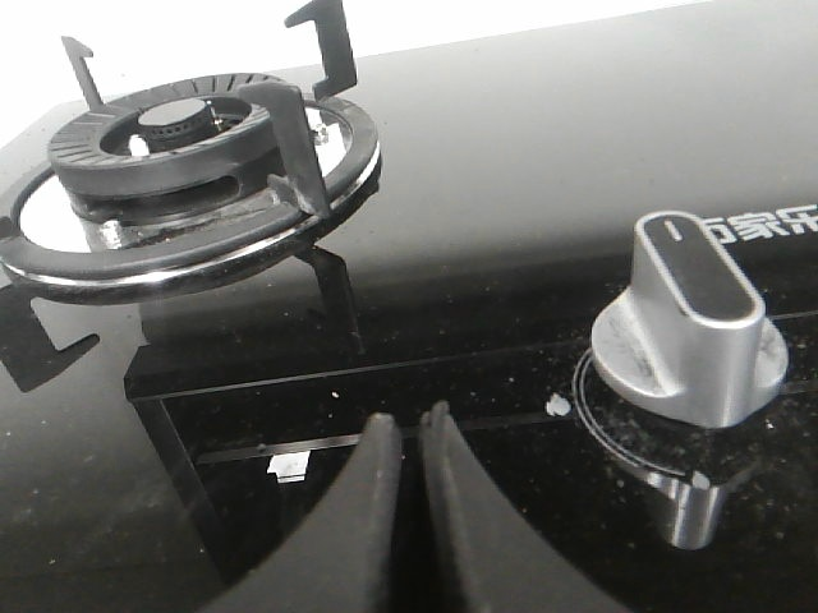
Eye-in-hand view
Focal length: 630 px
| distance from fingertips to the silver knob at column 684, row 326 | 65 mm |
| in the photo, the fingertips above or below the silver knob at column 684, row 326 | below |
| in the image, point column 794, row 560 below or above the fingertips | below |
